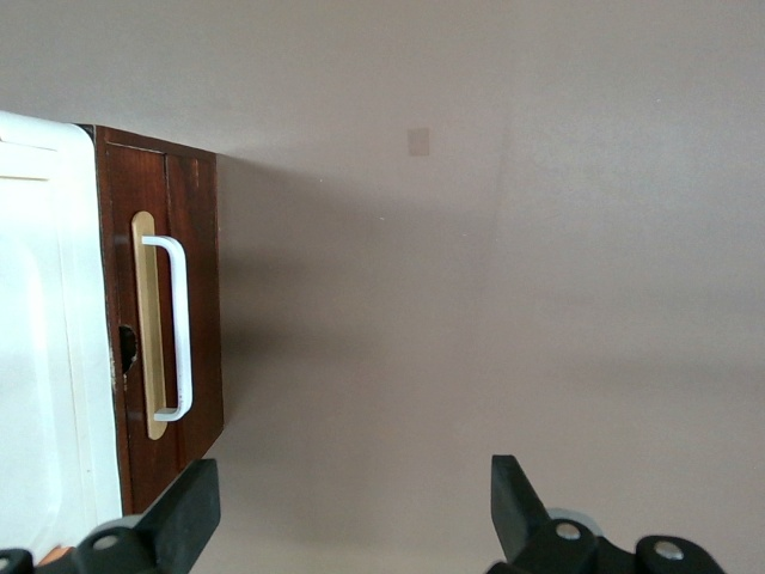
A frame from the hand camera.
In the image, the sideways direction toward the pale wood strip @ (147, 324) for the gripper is left.
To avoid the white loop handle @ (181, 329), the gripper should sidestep right.
